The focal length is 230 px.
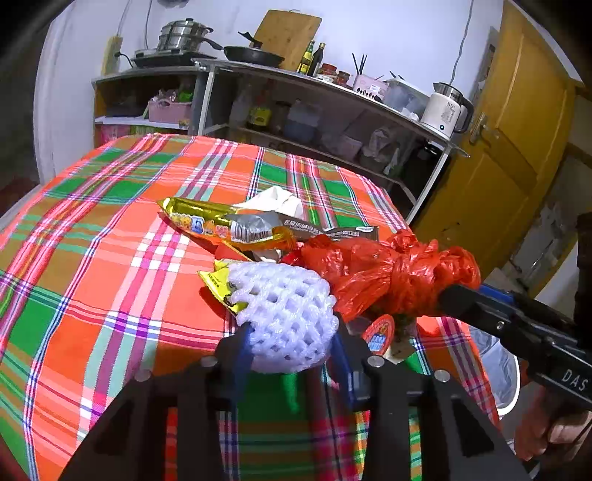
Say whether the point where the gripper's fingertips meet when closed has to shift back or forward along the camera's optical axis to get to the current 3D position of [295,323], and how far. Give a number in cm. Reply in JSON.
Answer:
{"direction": "back", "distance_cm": 3.3}

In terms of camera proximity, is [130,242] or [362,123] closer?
[130,242]

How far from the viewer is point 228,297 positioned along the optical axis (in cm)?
12.9

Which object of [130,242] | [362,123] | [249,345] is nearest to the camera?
[249,345]

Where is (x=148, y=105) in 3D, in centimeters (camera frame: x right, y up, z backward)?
(-65.2, 68.7, -68.7)

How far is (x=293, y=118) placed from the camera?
97.8 cm

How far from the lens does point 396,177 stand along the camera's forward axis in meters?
1.11

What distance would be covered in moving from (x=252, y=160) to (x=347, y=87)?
0.92 m

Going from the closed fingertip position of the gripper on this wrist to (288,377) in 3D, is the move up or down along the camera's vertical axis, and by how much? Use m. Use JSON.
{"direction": "down", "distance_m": 0.040}

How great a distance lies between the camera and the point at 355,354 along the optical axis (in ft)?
0.28

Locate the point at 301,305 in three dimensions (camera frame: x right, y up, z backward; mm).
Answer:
(3, -20, -99)

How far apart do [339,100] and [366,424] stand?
1.30 metres

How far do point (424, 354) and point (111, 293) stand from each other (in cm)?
26.1

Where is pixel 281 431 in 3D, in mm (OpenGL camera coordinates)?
(-7, -98, -102)

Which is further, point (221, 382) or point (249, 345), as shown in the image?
point (249, 345)

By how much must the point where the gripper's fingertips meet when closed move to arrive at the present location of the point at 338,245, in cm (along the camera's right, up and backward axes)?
(3.0, 4.4, -1.8)

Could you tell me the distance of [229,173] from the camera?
0.978ft

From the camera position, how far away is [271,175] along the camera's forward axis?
33.5 cm

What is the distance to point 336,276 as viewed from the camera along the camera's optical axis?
138 mm

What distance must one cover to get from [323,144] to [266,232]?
1077 mm

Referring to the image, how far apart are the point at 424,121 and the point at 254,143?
88.0cm

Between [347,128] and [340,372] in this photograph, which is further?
[347,128]

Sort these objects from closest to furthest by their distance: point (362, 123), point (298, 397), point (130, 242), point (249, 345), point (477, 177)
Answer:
point (249, 345) → point (298, 397) → point (130, 242) → point (477, 177) → point (362, 123)

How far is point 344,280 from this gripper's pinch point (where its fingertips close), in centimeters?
3.7

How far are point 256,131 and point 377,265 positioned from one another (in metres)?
1.14

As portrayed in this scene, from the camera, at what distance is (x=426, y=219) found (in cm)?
103.0

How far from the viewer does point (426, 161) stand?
1.03 meters
